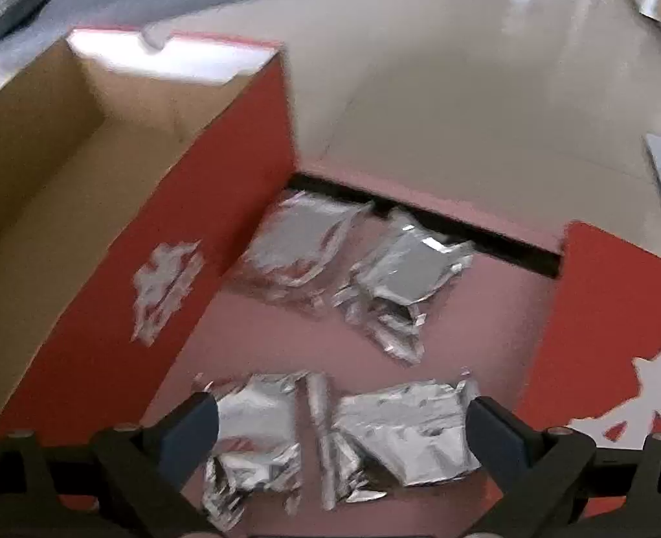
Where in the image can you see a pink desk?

<499, 293>

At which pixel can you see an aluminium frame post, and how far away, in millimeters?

no aluminium frame post in this image

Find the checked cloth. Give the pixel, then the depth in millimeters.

not visible

